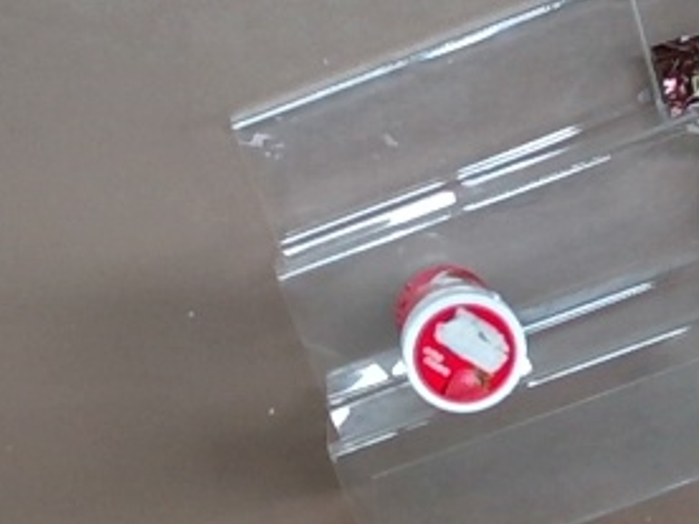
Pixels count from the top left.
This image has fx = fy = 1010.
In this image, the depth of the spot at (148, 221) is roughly 58.6 cm.
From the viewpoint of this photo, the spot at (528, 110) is 56.8 cm away.
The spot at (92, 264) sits 59.0 cm from the camera.
